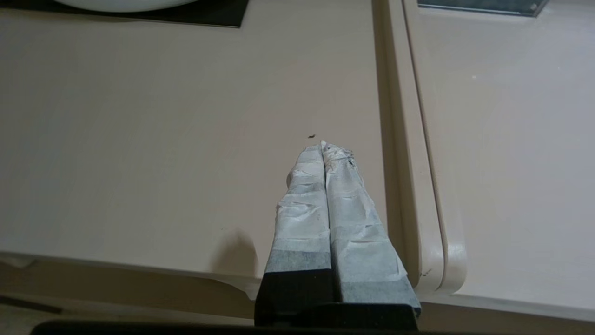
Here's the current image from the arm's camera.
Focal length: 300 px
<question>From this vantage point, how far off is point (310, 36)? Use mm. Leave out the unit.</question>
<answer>342</answer>
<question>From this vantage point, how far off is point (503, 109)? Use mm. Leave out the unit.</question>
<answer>301</answer>
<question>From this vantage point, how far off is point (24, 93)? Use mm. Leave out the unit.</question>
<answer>281</answer>
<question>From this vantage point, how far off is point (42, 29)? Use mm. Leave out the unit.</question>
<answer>325</answer>
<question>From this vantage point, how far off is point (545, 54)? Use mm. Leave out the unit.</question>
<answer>341</answer>
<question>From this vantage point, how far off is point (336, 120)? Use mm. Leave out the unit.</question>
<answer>285</answer>
